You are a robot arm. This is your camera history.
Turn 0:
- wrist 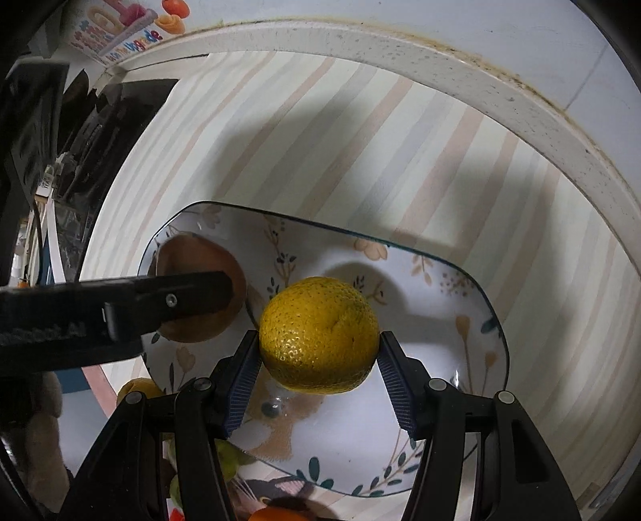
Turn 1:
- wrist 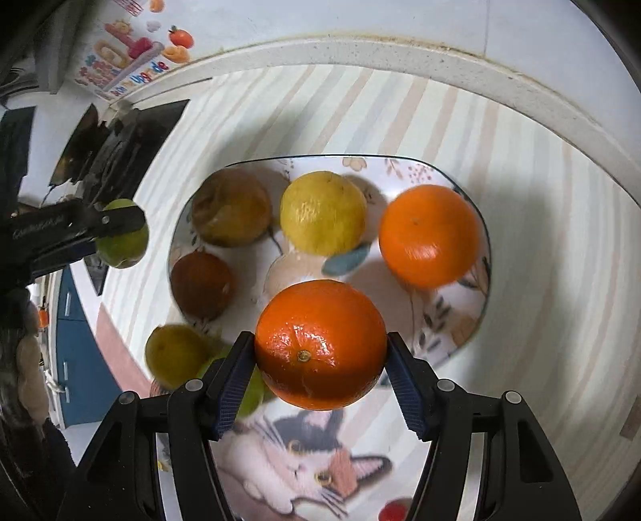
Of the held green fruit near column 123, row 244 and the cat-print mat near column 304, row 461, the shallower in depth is the held green fruit.
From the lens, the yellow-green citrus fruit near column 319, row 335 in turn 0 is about 93 mm away.
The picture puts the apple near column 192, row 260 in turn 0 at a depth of 115 mm.
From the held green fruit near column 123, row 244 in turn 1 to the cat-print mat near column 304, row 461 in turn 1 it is 229 mm.
